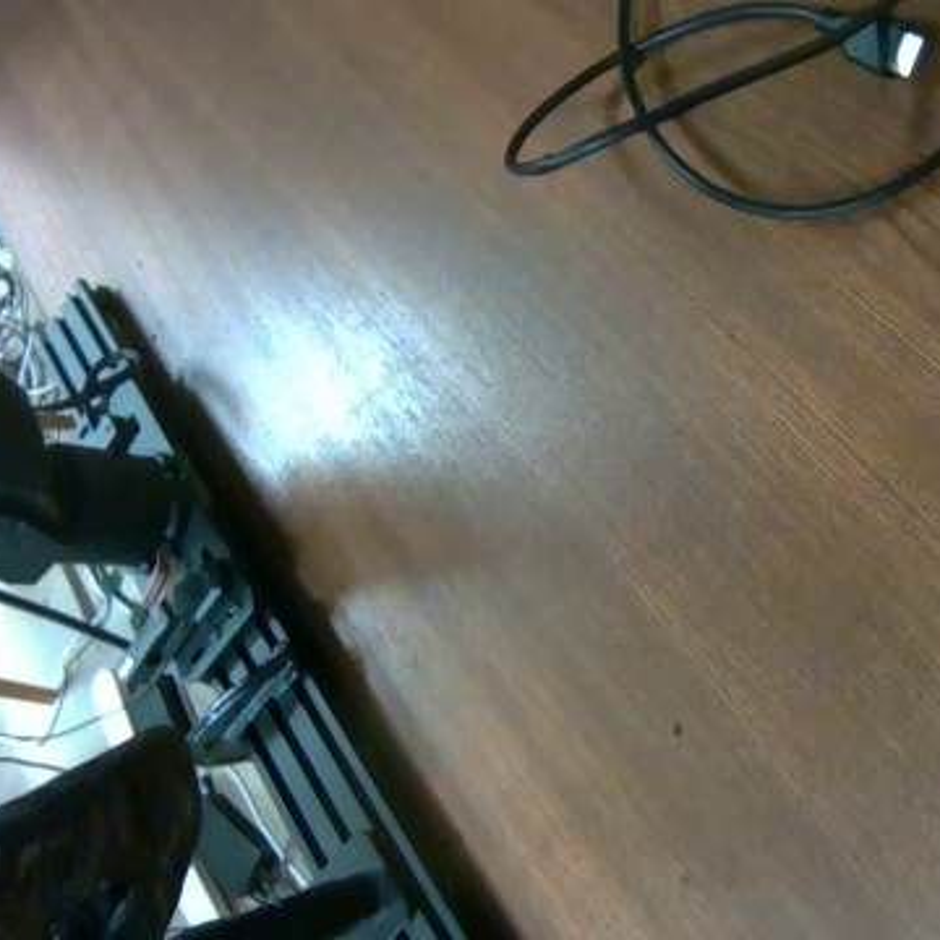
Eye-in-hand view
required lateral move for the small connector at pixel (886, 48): Right.
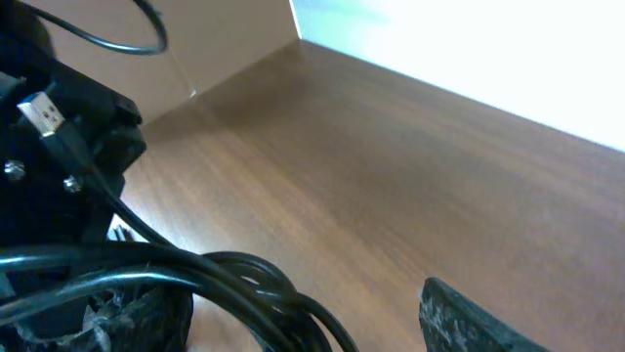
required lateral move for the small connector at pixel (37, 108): Left.
